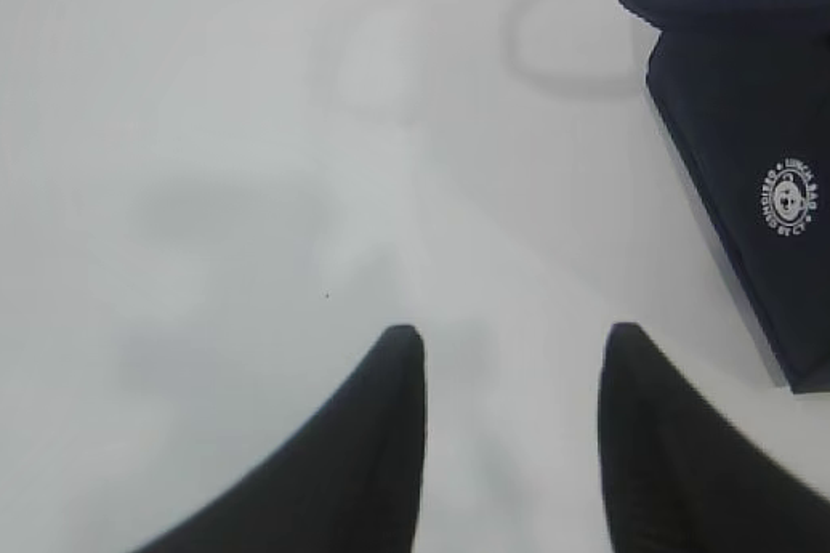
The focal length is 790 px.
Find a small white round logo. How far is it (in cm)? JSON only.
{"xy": [789, 186], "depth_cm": 33.9}
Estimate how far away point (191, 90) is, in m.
0.48
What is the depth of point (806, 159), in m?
0.33
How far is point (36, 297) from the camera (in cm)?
38.9
